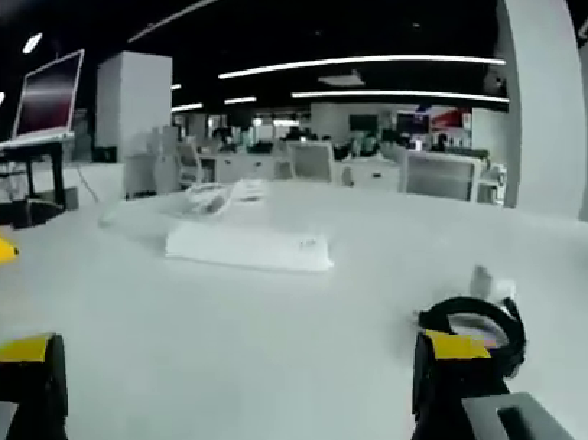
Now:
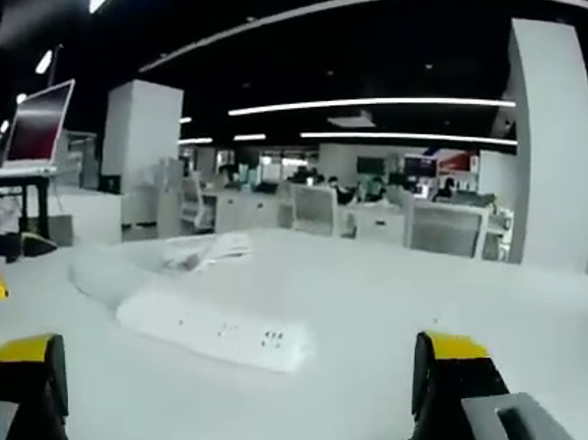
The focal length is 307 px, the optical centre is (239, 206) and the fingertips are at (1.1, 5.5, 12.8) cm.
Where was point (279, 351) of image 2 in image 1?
[313, 255]
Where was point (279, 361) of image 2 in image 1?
[313, 263]
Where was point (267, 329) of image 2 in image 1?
[301, 239]
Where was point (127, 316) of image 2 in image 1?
[175, 244]
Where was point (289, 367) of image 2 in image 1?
[322, 267]
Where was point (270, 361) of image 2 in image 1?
[304, 264]
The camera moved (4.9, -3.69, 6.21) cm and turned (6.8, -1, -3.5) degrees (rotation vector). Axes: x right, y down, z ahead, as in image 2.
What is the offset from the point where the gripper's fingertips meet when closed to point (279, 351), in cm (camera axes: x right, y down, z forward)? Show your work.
Same point in image 1: (313, 255)
Lens distortion: too large to triangulate
Depth by eye ~ 26.5 cm
Right of the camera ~ 3.8 cm
Down from the camera ~ 13.8 cm
Offset = (right, down, depth) - fingertips = (3.8, 13.8, 26.5) - (1.1, 5.5, 12.8) = (2.7, 8.3, 13.7) cm
Between the fingers? no
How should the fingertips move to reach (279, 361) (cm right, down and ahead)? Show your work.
Same point in image 1: (313, 263)
Lens distortion: too large to triangulate
Depth by eye ~ 26.4 cm
Right of the camera ~ 3.8 cm
Down from the camera ~ 14.9 cm
Offset = (right, down, depth) - fingertips = (3.8, 14.9, 26.4) - (1.1, 5.5, 12.8) = (2.7, 9.4, 13.6) cm
Between the fingers? no
